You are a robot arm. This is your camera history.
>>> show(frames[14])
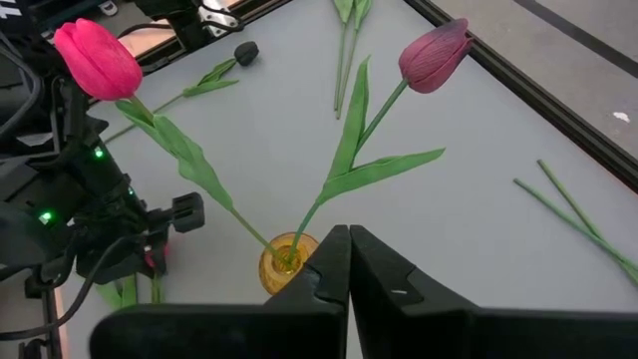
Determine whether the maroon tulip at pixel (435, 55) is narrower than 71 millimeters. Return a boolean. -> True
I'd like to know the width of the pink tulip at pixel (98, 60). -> Roughly 36 millimeters.
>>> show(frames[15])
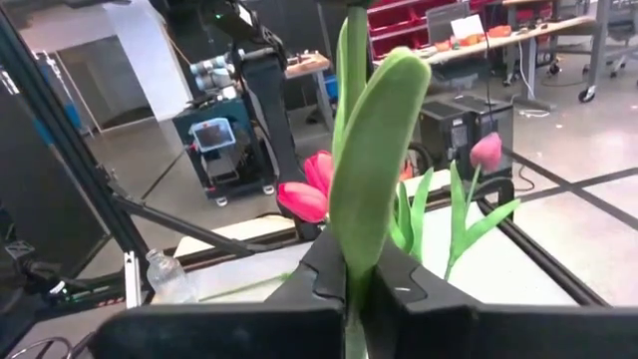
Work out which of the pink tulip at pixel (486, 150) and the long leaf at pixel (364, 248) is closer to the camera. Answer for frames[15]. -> The long leaf is the nearer one.
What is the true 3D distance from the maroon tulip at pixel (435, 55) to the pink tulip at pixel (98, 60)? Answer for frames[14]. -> I get 200 millimeters.
